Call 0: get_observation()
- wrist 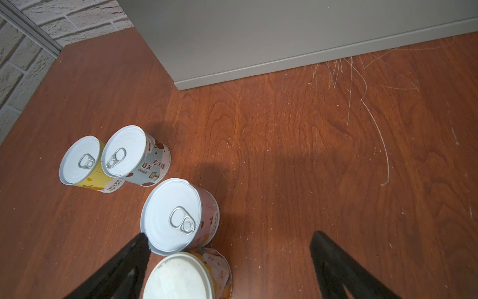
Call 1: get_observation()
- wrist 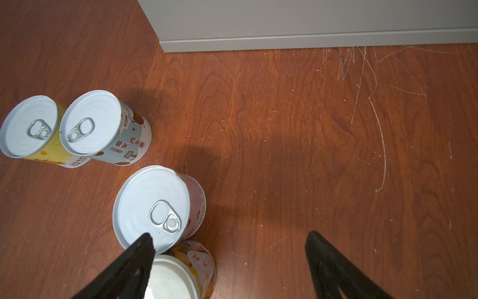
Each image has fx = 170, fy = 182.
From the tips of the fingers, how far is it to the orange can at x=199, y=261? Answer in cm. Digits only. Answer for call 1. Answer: 8.7
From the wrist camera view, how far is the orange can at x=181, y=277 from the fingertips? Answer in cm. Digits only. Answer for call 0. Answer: 8.4
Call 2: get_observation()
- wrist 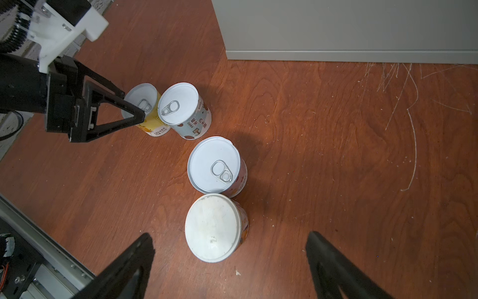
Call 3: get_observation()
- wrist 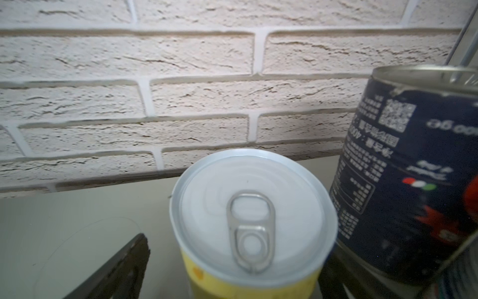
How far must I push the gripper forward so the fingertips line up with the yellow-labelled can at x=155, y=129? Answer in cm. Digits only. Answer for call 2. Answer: 23.9
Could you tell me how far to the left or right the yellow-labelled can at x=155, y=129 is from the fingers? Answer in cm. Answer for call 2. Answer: 13.8 left
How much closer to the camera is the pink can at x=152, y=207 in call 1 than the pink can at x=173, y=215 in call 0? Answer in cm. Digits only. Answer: 2.9
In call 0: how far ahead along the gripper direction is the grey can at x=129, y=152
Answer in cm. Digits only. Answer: 14.6
